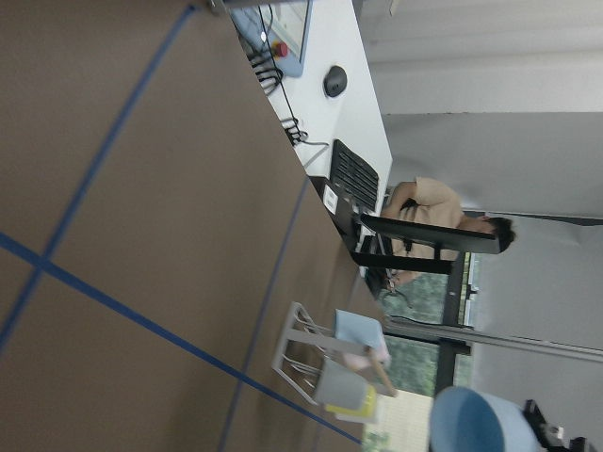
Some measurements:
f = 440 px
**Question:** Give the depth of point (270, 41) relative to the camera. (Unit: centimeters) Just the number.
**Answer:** 84

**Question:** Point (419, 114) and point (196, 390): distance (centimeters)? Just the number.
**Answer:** 210

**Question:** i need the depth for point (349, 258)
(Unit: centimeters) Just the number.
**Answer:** 113

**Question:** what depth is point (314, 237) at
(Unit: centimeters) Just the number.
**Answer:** 93

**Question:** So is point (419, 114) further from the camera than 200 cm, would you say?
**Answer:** yep

